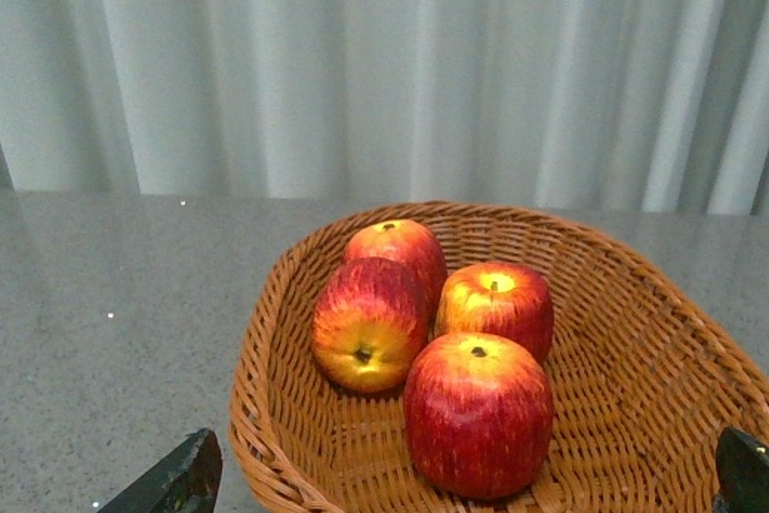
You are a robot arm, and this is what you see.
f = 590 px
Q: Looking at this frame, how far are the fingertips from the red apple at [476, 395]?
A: 14.7 cm
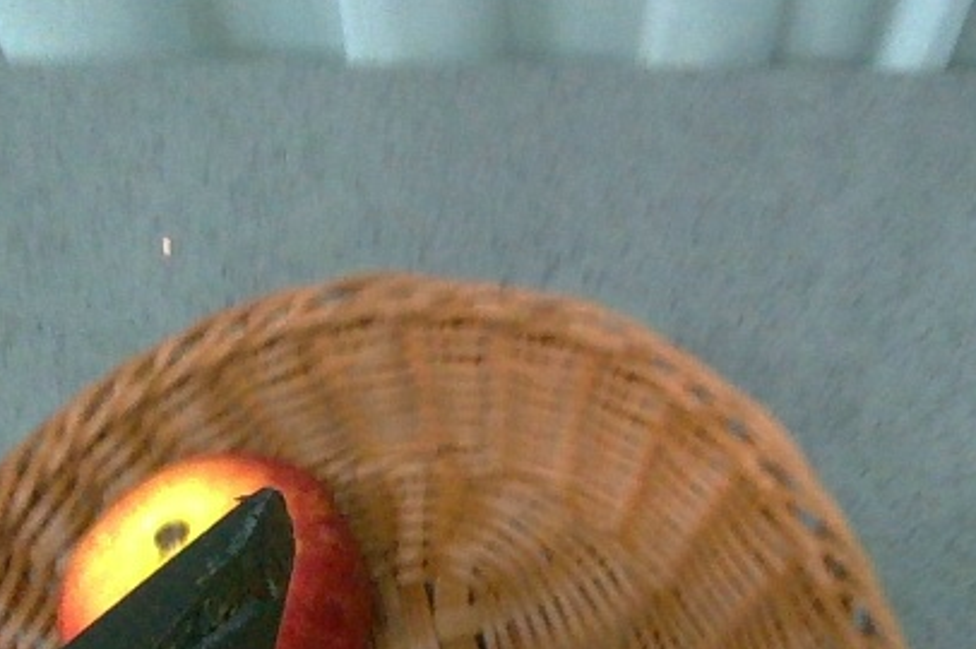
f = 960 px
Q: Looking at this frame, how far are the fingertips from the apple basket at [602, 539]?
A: 19.3 cm
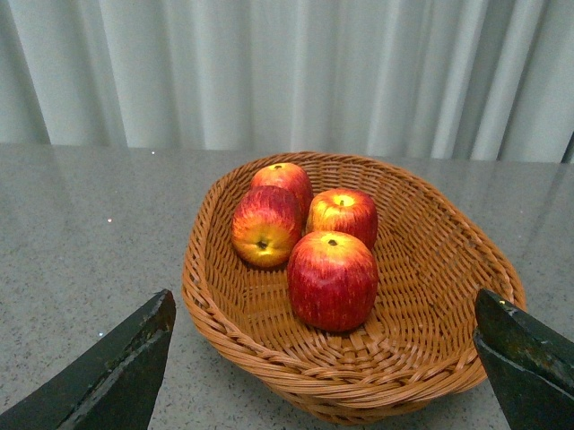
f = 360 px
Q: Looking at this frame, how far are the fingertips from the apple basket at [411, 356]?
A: 18.1 cm
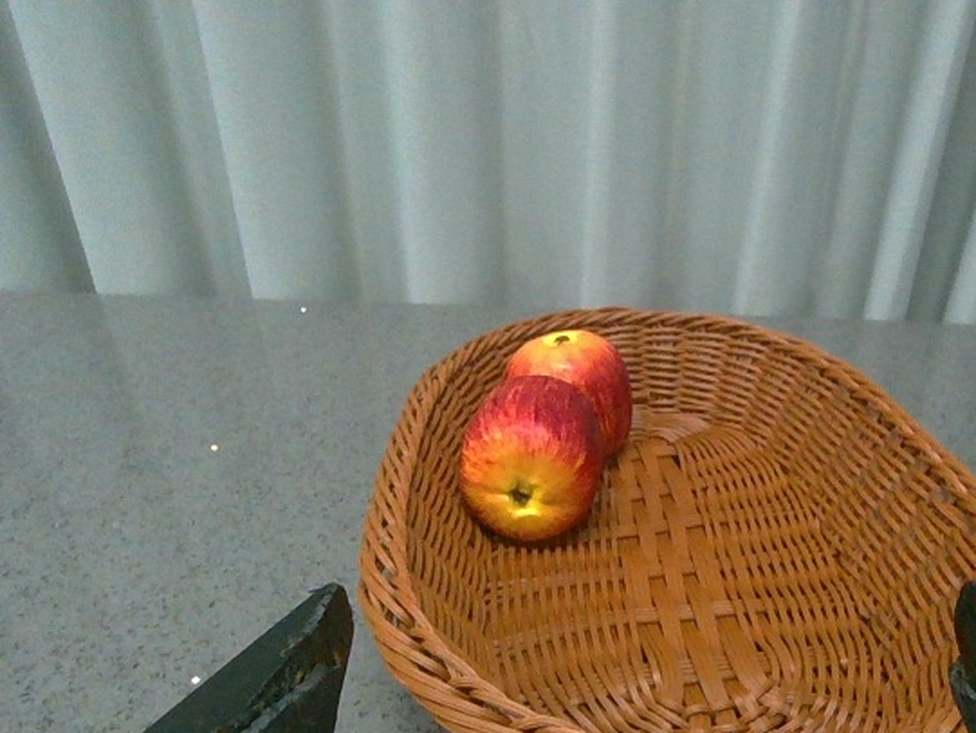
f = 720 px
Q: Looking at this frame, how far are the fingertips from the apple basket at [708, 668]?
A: 18.2 cm
